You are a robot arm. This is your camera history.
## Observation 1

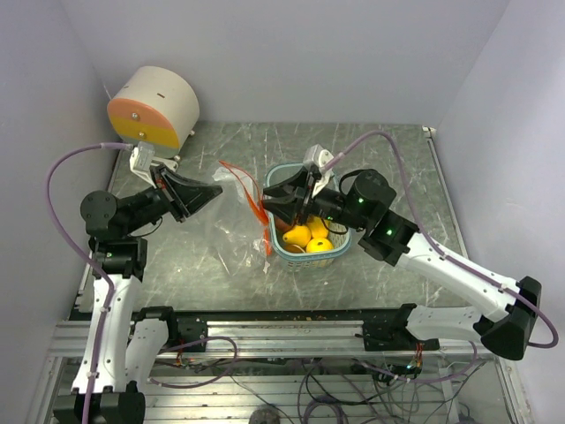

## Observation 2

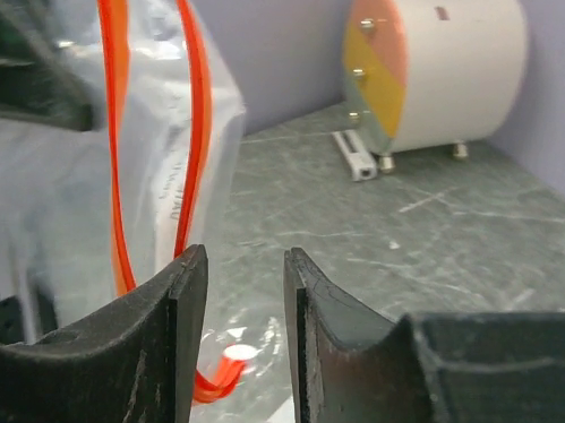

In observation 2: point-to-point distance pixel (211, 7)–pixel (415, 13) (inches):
11.4
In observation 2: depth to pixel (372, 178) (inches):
27.5
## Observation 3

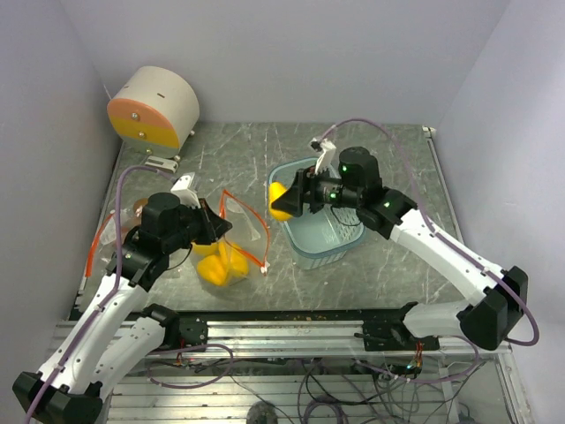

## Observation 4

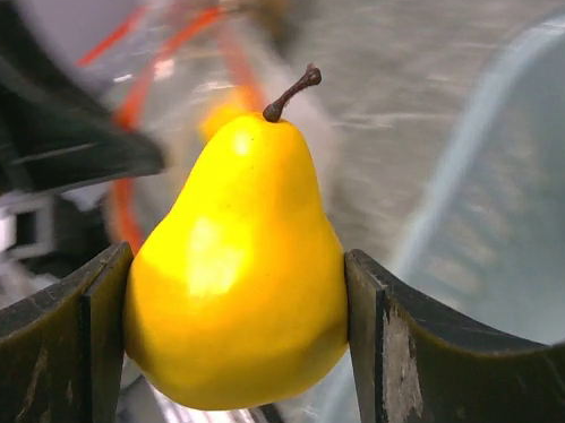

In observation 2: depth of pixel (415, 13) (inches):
21.5
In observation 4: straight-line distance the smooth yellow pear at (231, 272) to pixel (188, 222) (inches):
0.8
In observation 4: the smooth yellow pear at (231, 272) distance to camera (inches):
4.4
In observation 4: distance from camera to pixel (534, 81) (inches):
9.0
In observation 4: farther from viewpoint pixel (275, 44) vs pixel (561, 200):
pixel (275, 44)
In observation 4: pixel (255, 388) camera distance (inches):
4.5
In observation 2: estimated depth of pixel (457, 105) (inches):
23.4
